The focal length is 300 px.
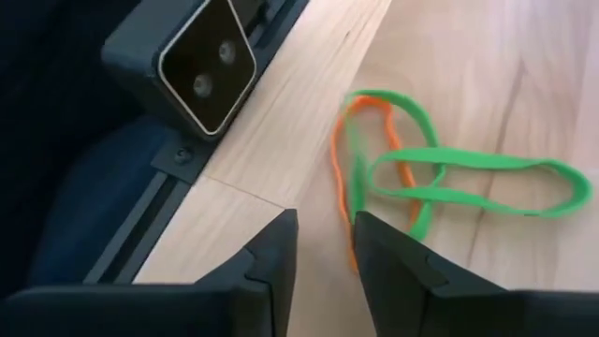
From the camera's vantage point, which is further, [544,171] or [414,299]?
[544,171]

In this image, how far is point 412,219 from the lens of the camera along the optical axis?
114 mm

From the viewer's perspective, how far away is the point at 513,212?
0.111 metres

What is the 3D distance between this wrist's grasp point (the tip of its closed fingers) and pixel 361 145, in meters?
0.038

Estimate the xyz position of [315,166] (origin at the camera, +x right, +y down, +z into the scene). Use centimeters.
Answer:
(0.6, -0.1, 12.8)

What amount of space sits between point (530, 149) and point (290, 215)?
0.100 m

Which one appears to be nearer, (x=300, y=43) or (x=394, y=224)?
(x=394, y=224)

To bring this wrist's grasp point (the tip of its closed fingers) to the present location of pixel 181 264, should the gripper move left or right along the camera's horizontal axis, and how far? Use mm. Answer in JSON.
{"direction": "left", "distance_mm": 57}

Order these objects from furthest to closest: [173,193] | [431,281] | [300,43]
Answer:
[300,43] > [173,193] > [431,281]

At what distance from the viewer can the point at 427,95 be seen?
13.7cm

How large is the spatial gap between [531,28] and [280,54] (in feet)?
0.406

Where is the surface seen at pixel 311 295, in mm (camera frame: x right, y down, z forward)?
(3, 44, 107)

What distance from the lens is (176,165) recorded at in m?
0.134

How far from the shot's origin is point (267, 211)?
0.122m

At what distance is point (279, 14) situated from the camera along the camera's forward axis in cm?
17.2

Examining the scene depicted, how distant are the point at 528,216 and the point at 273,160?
3.92 inches

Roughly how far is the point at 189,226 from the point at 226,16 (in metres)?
0.083

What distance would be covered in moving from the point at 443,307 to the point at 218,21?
111mm

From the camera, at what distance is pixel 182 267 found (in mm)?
117

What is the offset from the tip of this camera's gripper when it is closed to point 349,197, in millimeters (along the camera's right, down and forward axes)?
(8, -7, 10)

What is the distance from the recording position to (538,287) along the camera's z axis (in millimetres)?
100

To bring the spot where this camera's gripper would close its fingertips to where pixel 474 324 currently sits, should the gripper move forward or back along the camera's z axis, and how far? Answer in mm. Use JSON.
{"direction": "back", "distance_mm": 63}

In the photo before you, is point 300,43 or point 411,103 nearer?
point 411,103

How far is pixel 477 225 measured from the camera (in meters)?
0.111

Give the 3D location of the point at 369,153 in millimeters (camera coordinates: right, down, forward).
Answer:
(28, -7, 127)

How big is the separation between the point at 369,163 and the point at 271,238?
0.061 metres

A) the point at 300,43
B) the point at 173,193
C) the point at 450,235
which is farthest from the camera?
the point at 300,43
